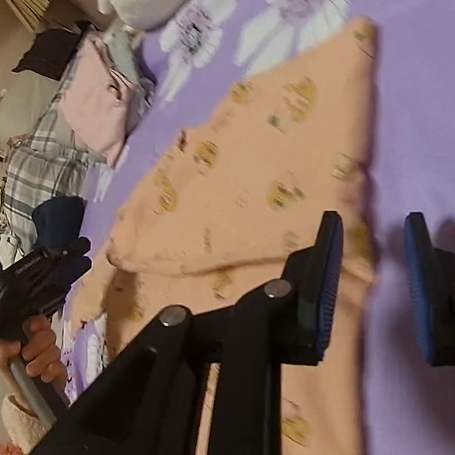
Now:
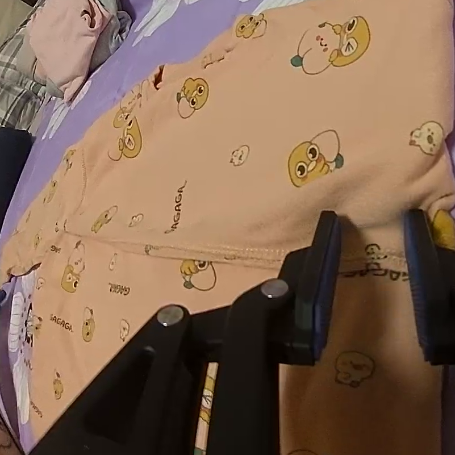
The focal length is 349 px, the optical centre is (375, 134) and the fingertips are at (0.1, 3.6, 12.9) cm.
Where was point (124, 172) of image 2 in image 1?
[166, 224]
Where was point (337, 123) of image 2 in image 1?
[298, 166]
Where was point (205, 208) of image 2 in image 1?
[227, 243]
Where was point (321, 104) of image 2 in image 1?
[288, 152]
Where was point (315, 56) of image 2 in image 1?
[284, 115]
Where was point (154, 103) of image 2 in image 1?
[181, 164]
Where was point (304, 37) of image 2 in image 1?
[276, 99]
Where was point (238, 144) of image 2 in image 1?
[242, 190]
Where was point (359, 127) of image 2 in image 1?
[310, 170]
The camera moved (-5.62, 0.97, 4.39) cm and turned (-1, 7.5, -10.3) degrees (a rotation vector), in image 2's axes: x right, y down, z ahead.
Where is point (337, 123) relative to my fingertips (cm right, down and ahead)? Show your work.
Same point in image 1: (298, 166)
Lens distortion: small
Corrected for the turn = (298, 166) rotated by (1, -7.5, 10.3) degrees = (245, 142)
Parallax in x = 245 - 337 = -92 px
Pixels from centre = 245 - 375 = -130 px
Depth = (focal length * move right - pixels from centre * move ahead) / parallax = (349 * (-5.62) - (-130) * 4.39) / (-92) = (-1961.38 - (-570.7)) / (-92) = -1390.68 / (-92) = 15.1 cm
Right of the camera = (x - centre x) * depth / focal length = (337 - 375) * 15.1 / 349 = -1.6 cm
Down from the camera = (y - centre y) * depth / focal length = (123 - 134) * 15.1 / 349 = -0.5 cm
From the fingertips = (right, down, depth) - fingertips = (-1.6, -0.5, 15.1) - (0.1, 3.6, 12.9) = (-1.7, -4.1, 2.2) cm
If I closed now, would that point be between the fingertips? no
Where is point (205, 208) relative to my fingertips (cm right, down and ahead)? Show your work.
Same point in image 1: (227, 243)
Lens distortion: too large to triangulate
Depth ~ 14.9 cm
Right of the camera ~ -8.1 cm
Down from the camera ~ 3.5 cm
From the fingertips = (right, down, depth) - fingertips = (-8.1, 3.5, 14.9) - (0.1, 3.6, 12.9) = (-8.2, -0.1, 2.0) cm
If I closed now, would that point be between the fingertips? no
